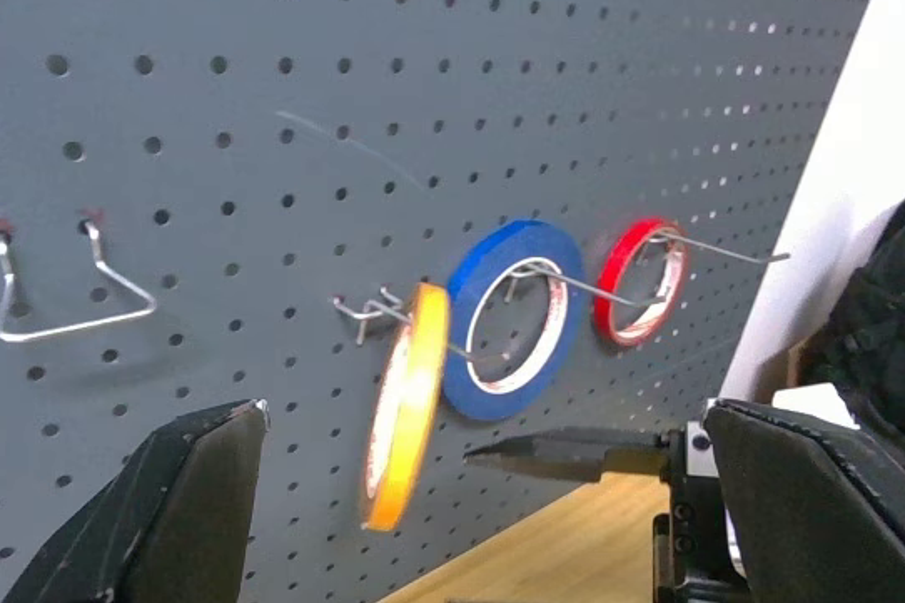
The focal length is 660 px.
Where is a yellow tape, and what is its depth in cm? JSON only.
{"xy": [406, 405], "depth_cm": 23.2}
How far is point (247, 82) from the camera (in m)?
0.23
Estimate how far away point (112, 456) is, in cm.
25.9
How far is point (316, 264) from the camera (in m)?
0.28
